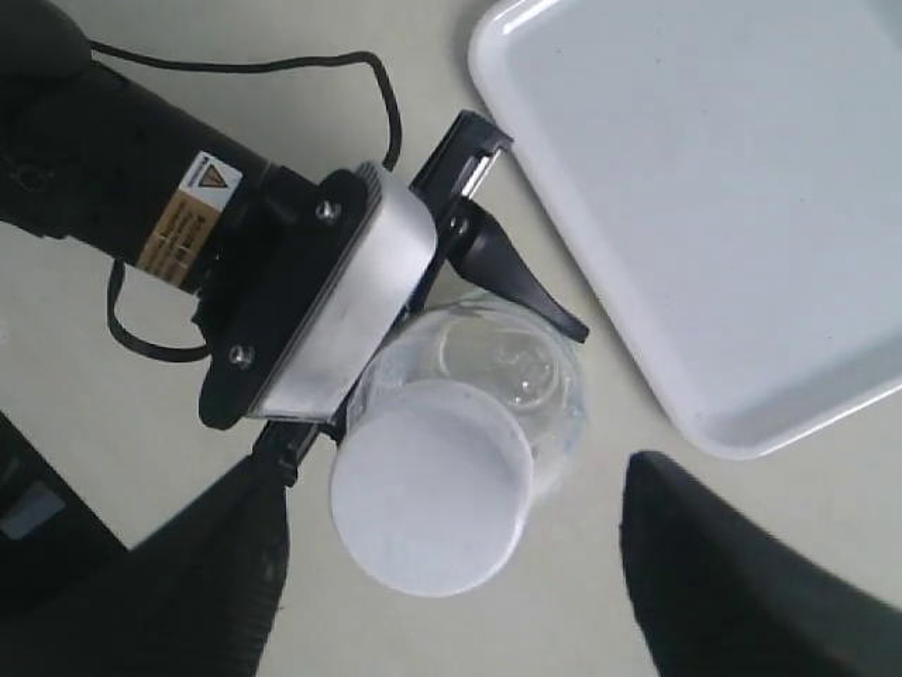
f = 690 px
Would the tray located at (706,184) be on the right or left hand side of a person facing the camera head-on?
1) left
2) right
1
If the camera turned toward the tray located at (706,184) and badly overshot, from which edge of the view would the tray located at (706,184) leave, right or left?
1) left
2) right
1
